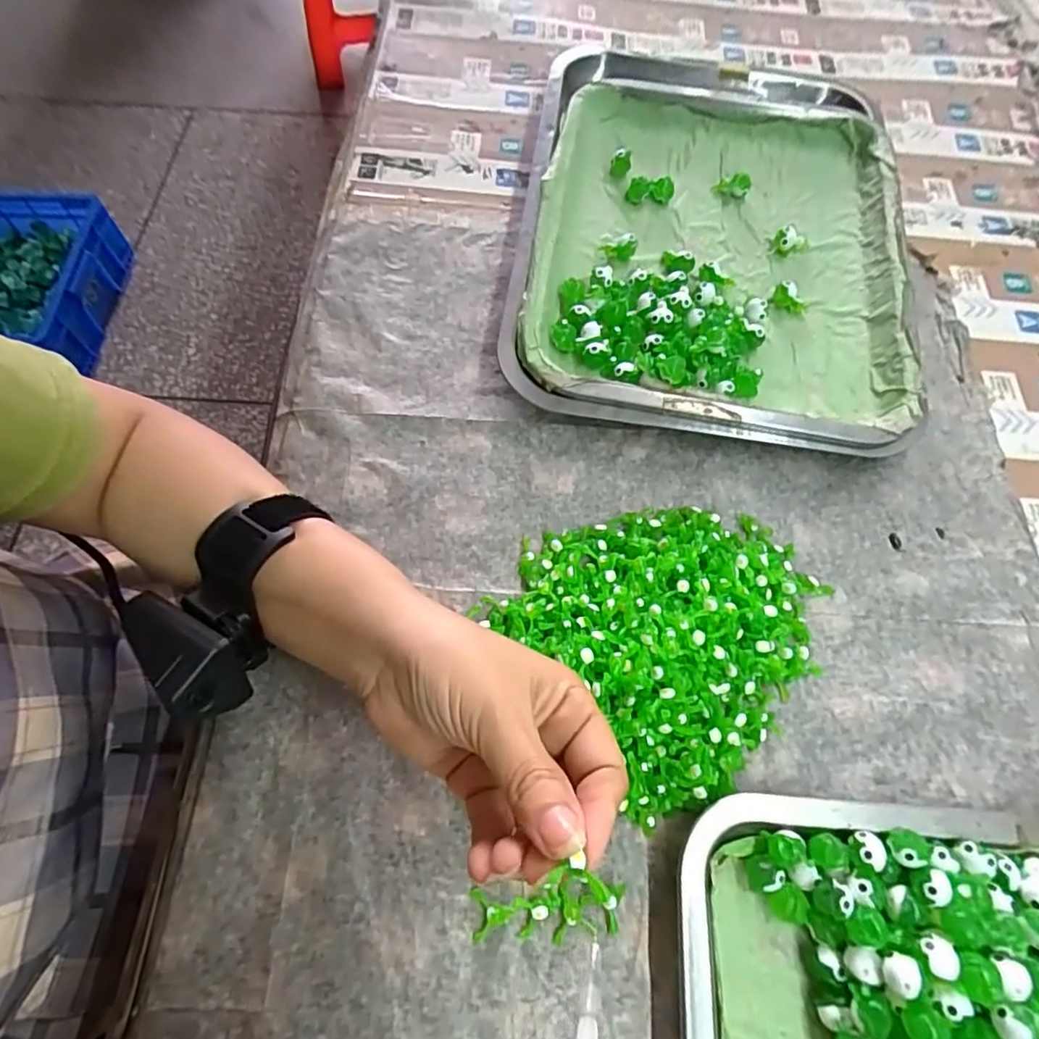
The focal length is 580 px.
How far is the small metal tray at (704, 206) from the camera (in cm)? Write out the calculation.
Edge pixels: (497, 337), (914, 340)
Actual span ≈ 29.7 cm
Span in the image = √((914 − 497)² + (340 − 337)²) = 417 px
Distance from the camera = focal length × actual span / span in the image = 580 × 29.7 / 417 = 41.3 cm
